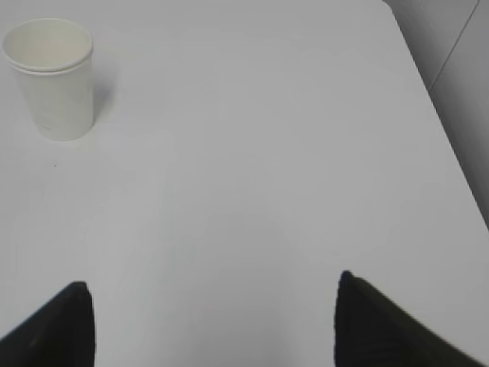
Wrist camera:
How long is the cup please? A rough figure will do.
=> 10 centimetres.
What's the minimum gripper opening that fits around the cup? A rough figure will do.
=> 6 centimetres.
